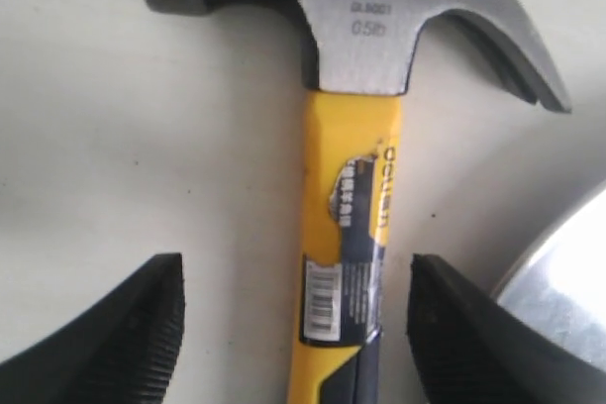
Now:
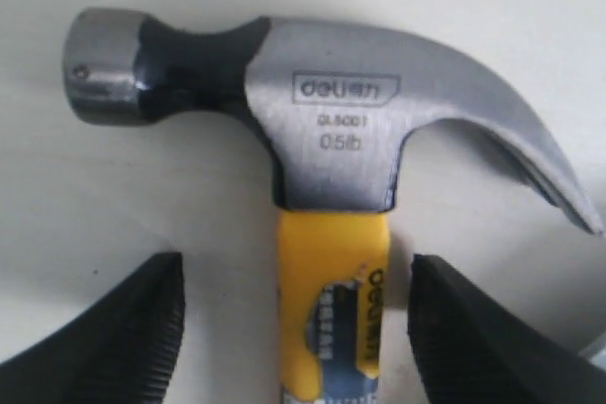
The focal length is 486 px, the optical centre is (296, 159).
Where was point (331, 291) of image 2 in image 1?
[352, 165]
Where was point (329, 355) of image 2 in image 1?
[347, 223]
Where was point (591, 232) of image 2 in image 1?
[562, 110]
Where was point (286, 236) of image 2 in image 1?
[317, 115]
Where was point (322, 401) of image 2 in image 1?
[340, 265]
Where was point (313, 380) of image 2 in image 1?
[333, 246]
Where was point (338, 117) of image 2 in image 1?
[368, 5]
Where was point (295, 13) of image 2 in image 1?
out of view
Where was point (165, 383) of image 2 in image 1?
on the gripper
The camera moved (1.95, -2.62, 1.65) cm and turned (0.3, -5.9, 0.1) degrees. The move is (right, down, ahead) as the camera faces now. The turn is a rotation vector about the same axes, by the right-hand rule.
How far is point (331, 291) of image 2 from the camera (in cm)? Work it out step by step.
Same point in image 1: (352, 165)
Lens distortion: small
Without the rotation = (352, 165) rotated by (-0.3, 5.9, -0.1) degrees = (404, 168)
Shift in y = 168 - 291 = -123 px
Pixels from centre = 168 - 159 = 9 px
Depth = (focal length * move down - pixels from centre * move ahead) / shift = (486 * (-2.62) - 9 * 1.65) / (-123) = (-1273.32 - 14.85) / (-123) = -1288.17 / (-123) = 10.5 cm
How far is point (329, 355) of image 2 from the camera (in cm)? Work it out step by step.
Same point in image 1: (347, 223)
Lens distortion: small
Without the rotation = (347, 223) rotated by (-0.3, 5.9, -0.1) degrees = (399, 227)
Shift in y = 227 - 355 = -128 px
Pixels from centre = 227 - 159 = 68 px
Depth = (focal length * move down - pixels from centre * move ahead) / shift = (486 * (-2.62) - 68 * 1.65) / (-128) = (-1273.32 - 112.2) / (-128) = -1385.52 / (-128) = 10.8 cm
